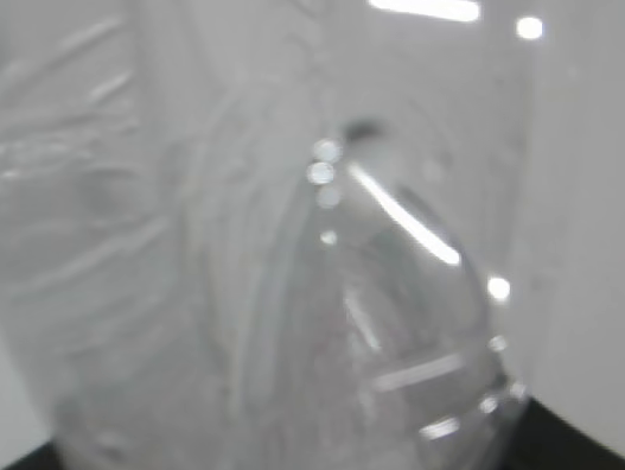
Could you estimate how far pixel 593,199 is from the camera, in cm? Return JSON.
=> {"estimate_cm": 33.0}
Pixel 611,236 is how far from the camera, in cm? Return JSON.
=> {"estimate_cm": 32.7}
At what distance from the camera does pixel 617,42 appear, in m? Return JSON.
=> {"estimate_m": 0.341}
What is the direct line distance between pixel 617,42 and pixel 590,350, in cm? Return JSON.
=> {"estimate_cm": 18.0}
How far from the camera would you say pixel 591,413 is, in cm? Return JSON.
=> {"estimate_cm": 31.3}
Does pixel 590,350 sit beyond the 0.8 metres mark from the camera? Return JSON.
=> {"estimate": false}
